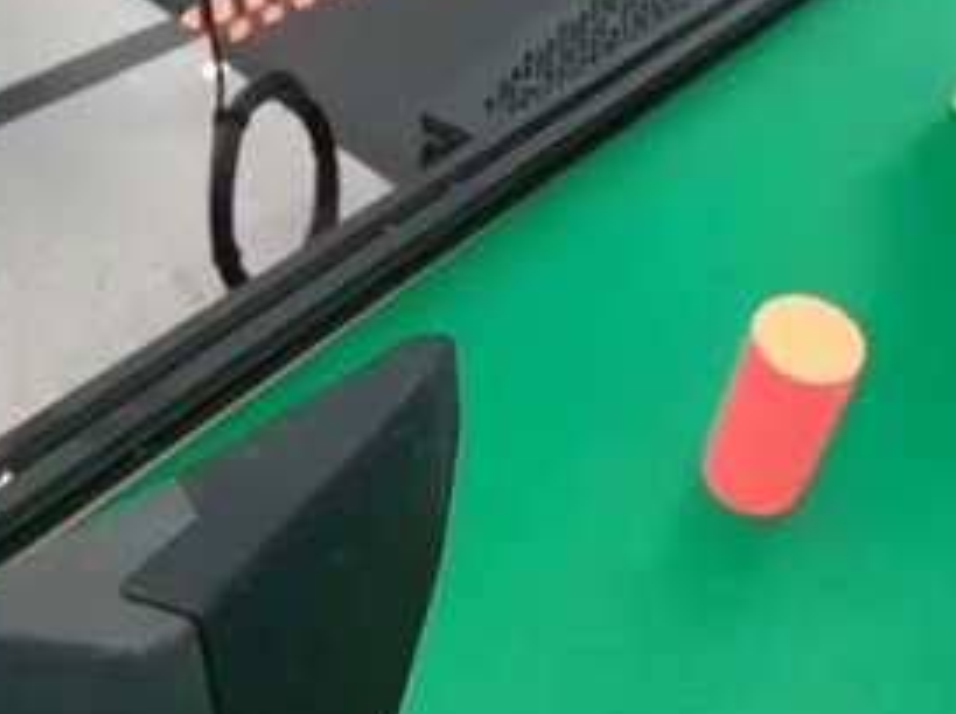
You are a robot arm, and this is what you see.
gripper opening for the salmon cylinder at <779, 404> ... 3.0 cm
the salmon cylinder at <779, 404> z distance from camera ... 28.8 cm
